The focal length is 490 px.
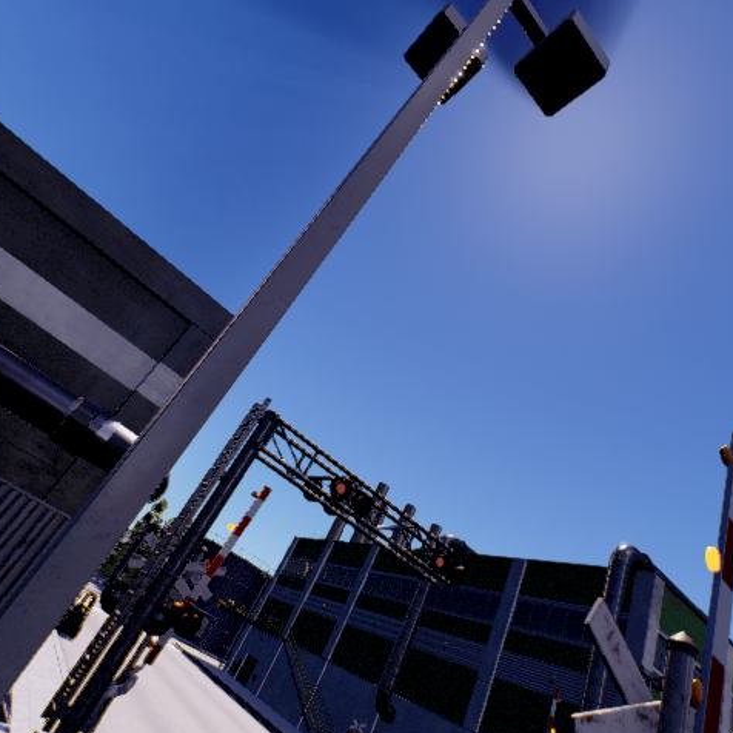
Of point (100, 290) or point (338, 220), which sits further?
point (100, 290)

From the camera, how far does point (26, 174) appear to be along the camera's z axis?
12.5 m

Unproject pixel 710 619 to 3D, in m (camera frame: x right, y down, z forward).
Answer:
(2.84, 2.10, 3.92)

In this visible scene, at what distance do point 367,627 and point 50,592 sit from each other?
133ft

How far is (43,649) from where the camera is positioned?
62.7 feet

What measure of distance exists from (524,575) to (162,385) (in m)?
26.0

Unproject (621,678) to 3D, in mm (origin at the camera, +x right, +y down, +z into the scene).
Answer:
(1783, 2189, 3309)

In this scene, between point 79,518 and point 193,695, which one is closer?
point 79,518

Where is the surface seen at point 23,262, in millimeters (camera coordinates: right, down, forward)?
(-8332, -2483, 12232)

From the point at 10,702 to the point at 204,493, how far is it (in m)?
5.08

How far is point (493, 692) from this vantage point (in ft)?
86.1

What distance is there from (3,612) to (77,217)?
13.6 metres

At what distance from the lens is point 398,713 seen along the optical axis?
98.0 ft

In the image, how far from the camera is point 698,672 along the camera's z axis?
24876 mm

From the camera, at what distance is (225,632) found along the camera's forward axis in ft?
218

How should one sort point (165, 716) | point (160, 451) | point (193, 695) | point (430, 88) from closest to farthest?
1. point (160, 451)
2. point (430, 88)
3. point (165, 716)
4. point (193, 695)

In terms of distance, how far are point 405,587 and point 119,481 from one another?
39333 mm

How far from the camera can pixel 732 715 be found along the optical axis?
2581 centimetres

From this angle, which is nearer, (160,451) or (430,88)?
(160,451)

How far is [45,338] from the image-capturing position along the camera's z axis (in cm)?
1207

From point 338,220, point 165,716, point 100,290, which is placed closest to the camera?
point 338,220

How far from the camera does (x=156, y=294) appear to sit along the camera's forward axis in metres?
13.6

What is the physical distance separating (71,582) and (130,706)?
894 inches
